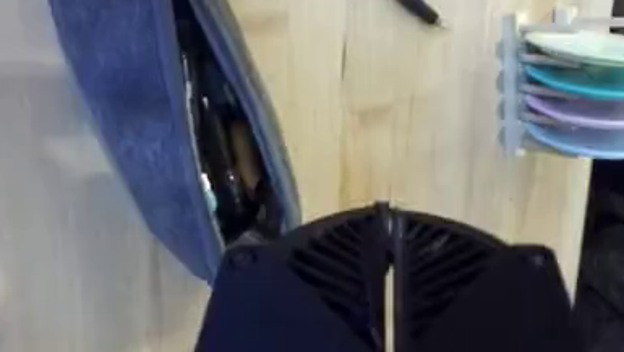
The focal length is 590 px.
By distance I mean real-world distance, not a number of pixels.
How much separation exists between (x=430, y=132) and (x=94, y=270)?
0.263 meters

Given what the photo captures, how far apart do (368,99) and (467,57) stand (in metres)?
0.103

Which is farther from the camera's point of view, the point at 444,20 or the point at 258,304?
the point at 444,20

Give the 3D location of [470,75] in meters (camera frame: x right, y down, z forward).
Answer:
(0.133, -0.084, 0.485)

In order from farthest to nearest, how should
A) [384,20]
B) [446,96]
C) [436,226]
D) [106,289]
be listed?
[446,96], [384,20], [106,289], [436,226]

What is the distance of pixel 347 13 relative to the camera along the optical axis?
1.365 ft

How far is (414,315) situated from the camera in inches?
5.37

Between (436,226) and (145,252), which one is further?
(145,252)

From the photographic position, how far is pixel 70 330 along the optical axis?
37.3 cm

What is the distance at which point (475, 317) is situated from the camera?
13.2 cm

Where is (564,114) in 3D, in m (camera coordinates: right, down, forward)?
(0.195, -0.048, 0.439)

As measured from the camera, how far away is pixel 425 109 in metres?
0.468

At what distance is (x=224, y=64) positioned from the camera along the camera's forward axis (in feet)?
0.931

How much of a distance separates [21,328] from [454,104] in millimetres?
340

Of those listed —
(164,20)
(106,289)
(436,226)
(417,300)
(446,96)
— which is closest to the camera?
(417,300)

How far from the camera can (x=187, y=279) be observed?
0.401 m

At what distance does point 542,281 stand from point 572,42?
36.1 centimetres

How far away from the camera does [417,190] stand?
483 mm

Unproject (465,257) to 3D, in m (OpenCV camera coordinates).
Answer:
(0.040, 0.021, 0.152)

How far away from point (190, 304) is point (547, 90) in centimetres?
31.7

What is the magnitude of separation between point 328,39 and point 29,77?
18.3 centimetres

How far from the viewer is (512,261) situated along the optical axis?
14.7 centimetres
